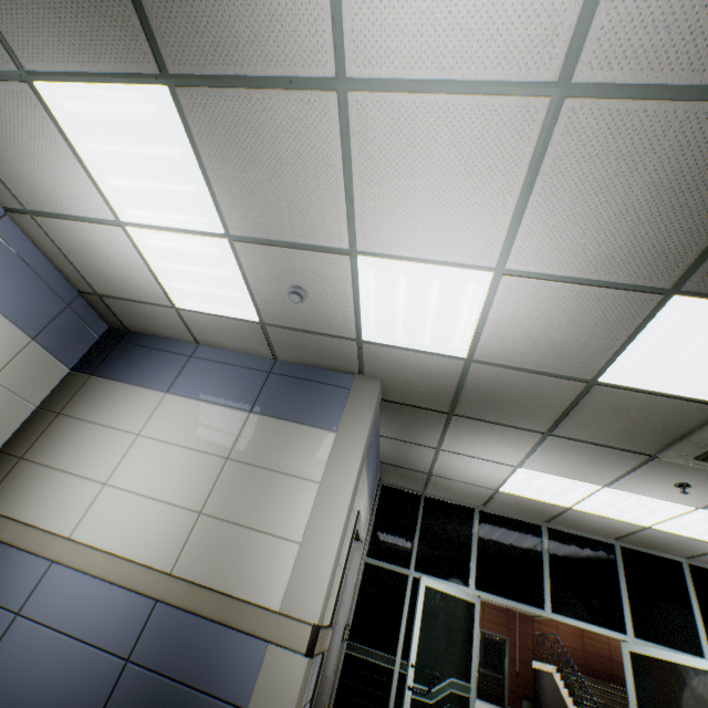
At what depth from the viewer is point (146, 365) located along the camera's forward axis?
13.3 ft

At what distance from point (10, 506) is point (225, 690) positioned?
2.53m

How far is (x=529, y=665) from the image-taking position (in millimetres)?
14469

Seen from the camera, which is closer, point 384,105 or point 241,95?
point 384,105

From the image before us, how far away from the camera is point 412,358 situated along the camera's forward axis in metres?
3.33

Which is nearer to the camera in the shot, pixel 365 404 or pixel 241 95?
pixel 241 95

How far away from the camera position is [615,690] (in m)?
12.2

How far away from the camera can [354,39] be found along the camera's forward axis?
1596mm

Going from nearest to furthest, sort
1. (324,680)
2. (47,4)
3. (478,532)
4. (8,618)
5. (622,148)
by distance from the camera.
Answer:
(622,148), (47,4), (8,618), (324,680), (478,532)

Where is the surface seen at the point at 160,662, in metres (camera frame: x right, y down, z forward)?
(-1.35, 2.15, 2.47)

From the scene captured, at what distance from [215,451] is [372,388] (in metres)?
1.65

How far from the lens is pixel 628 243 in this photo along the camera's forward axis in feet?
6.50

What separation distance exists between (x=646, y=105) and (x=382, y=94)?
1152 millimetres

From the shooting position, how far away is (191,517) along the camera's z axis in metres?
3.04

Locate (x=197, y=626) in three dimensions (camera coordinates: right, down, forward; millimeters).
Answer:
(-1140, 1986, 2578)

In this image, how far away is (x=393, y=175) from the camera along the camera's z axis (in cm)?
203

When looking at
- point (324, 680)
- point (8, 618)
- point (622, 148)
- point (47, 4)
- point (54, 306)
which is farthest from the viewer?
point (324, 680)

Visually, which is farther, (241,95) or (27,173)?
(27,173)

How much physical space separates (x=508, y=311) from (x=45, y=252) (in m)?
4.40

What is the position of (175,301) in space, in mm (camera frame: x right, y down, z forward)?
(-1833, -539, 3633)

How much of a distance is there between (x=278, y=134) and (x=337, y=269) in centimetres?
96

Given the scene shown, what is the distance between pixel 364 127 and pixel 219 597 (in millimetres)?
3280

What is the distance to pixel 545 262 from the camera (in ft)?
7.23
